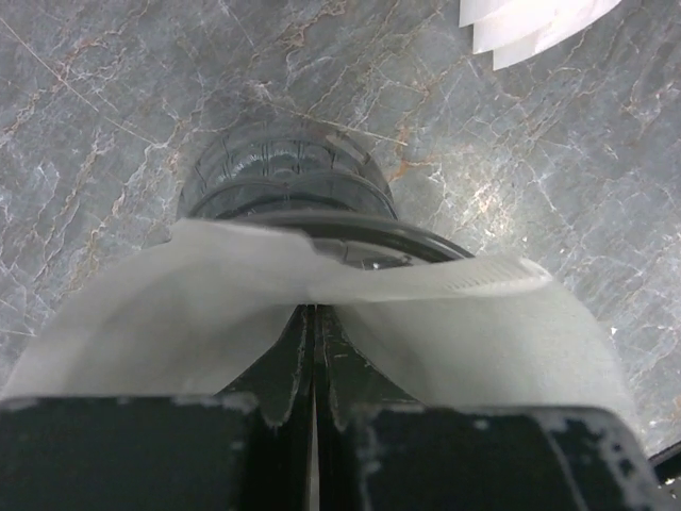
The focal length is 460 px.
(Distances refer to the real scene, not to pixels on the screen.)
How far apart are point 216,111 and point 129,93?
4.2 cm

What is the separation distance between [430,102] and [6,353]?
27.6 centimetres

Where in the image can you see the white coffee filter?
(215, 309)

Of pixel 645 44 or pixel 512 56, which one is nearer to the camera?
pixel 512 56

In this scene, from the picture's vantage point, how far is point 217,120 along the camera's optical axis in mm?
227

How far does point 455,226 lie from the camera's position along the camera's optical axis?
0.866ft

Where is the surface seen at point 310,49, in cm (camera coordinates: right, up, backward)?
(-1.5, 10.0, -22.2)

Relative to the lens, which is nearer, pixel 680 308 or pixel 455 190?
pixel 455 190

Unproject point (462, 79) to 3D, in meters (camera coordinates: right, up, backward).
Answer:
(0.062, 0.090, -0.236)

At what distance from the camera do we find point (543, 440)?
32 millimetres

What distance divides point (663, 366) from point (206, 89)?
1.123ft

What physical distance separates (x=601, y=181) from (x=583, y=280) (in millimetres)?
62

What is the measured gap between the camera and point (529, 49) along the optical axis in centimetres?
20.4

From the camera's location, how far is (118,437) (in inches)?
1.22

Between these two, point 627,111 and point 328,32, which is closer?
point 328,32

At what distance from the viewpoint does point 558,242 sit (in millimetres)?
277

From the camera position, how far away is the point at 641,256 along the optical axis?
288mm

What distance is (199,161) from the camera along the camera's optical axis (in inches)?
9.17
